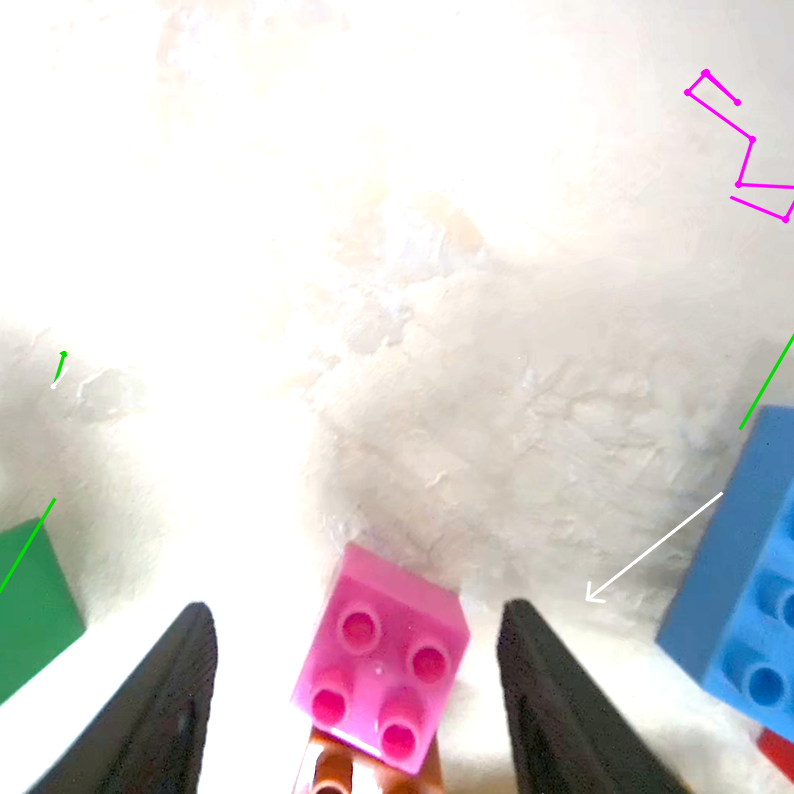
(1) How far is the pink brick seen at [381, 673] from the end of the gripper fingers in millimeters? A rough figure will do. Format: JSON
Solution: {"answer_mm": 28}
